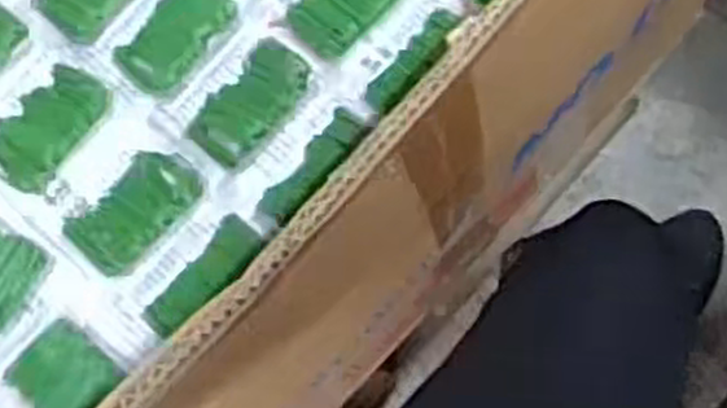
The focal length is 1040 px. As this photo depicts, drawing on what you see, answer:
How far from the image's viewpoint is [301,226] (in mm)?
406

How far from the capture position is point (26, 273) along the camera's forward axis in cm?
51.6

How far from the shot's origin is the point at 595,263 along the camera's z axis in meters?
0.654

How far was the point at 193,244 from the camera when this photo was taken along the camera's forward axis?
20.34 inches

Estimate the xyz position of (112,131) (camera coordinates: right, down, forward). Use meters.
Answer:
(-0.126, -0.036, 0.545)

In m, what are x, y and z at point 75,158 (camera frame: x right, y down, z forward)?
(-0.142, -0.022, 0.538)

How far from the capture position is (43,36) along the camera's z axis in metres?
0.558

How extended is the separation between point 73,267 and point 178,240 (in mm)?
52

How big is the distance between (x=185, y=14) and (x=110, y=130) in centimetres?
7.1

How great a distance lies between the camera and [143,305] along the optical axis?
509 millimetres

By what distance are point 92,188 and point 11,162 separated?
0.041 metres

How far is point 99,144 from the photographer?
0.542 meters

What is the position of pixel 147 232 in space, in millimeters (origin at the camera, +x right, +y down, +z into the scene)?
(-103, 14, 516)

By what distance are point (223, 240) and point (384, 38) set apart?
13.1 centimetres

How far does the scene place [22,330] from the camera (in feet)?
1.706

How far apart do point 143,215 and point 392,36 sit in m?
0.153

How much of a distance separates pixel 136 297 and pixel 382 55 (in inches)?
6.70

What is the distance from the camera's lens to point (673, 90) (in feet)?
3.830
